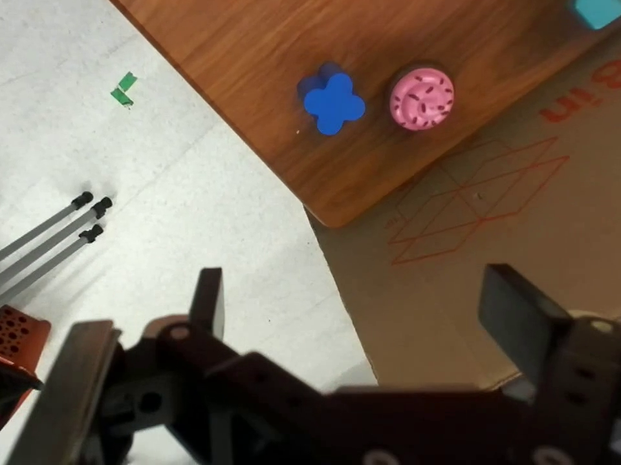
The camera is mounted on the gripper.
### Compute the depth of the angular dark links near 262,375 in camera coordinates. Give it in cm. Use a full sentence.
Relative to the camera, the angular dark links near 262,375 sits at a depth of 9.1 cm.

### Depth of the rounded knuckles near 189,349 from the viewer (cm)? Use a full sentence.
The camera sees the rounded knuckles near 189,349 at a depth of 10.6 cm.

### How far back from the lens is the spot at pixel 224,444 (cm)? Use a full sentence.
From where the picture was taken, the spot at pixel 224,444 is about 9.8 cm away.

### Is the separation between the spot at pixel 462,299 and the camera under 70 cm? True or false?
True.

